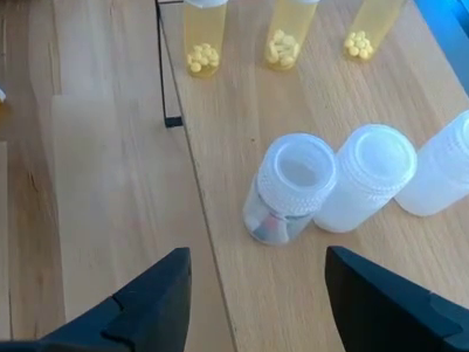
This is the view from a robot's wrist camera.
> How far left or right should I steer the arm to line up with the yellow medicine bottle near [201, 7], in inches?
Left by 1.0 inches.
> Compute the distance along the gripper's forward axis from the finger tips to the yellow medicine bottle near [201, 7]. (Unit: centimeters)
About 12.5 centimeters.
